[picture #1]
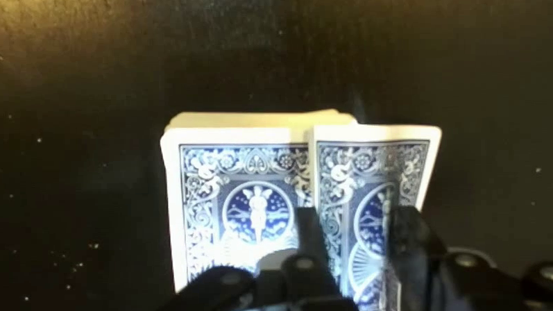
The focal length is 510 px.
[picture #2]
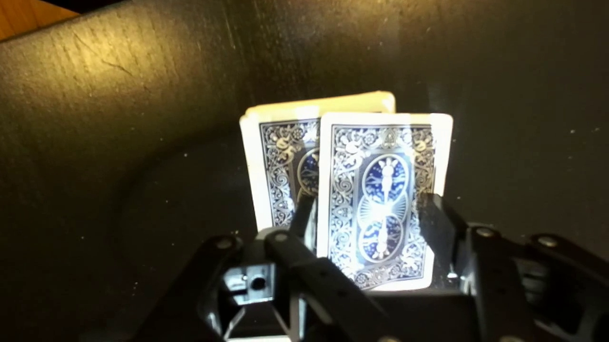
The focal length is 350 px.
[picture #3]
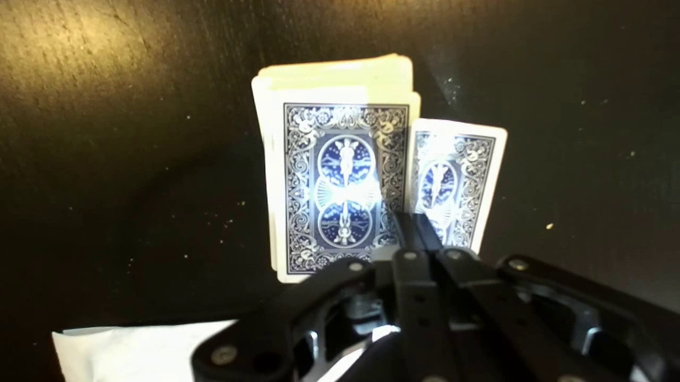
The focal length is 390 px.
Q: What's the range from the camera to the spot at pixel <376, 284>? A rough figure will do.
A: Approximately 122 mm
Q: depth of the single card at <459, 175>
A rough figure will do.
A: Approximately 178 mm
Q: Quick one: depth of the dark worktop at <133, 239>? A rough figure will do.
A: Approximately 185 mm
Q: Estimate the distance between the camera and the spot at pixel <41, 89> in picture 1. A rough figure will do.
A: Approximately 183 mm
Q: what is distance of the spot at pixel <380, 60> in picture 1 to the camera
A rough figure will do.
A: Approximately 178 mm
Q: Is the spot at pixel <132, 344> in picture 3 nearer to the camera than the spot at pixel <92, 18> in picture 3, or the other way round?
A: The spot at pixel <92, 18> in picture 3
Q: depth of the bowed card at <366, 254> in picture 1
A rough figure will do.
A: Approximately 168 mm
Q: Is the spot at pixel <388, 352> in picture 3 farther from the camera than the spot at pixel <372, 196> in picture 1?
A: Nope
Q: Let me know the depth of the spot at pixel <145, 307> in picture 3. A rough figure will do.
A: Approximately 195 mm
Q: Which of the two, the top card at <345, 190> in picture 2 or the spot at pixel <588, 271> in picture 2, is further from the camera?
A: The top card at <345, 190> in picture 2
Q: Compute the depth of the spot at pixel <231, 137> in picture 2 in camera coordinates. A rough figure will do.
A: Approximately 163 mm
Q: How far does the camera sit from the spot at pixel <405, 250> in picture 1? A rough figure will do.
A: Approximately 158 mm
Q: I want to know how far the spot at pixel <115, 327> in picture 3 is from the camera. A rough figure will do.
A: Approximately 197 mm
